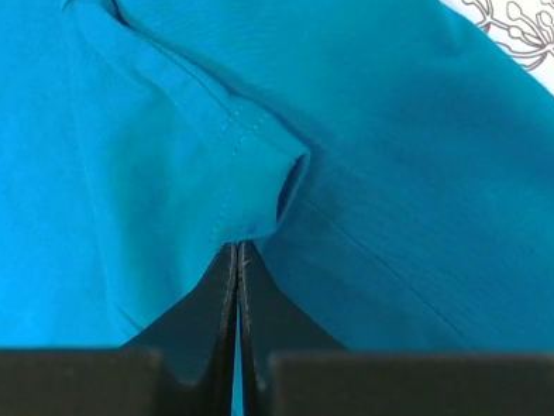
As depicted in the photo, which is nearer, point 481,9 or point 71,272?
point 481,9

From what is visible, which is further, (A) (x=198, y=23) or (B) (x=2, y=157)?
(B) (x=2, y=157)

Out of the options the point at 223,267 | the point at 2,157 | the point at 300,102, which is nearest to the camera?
the point at 223,267

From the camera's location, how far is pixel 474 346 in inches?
6.02

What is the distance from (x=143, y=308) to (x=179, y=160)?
0.156ft

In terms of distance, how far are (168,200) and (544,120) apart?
0.101 m

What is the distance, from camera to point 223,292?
0.348 feet

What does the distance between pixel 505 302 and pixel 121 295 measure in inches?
4.31

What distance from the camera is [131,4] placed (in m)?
0.152

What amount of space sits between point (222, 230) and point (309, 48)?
0.057 metres

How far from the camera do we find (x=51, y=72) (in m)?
0.164

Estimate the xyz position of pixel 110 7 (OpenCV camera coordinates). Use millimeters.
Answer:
(-48, -58, 154)

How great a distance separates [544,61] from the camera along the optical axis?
5.22 inches

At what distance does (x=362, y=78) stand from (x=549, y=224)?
0.058 m

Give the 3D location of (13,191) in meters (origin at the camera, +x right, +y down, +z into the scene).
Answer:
(-0.088, -0.006, 0.178)

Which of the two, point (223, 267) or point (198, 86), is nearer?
point (223, 267)

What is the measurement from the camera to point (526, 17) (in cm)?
13.1

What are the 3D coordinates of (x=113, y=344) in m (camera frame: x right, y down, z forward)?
(-0.054, 0.045, 0.181)

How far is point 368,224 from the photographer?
153 millimetres

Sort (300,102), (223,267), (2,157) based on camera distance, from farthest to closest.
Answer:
(2,157), (300,102), (223,267)

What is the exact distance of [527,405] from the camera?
0.108 ft

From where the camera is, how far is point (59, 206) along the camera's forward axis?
0.174 meters

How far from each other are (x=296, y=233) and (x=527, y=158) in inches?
2.45
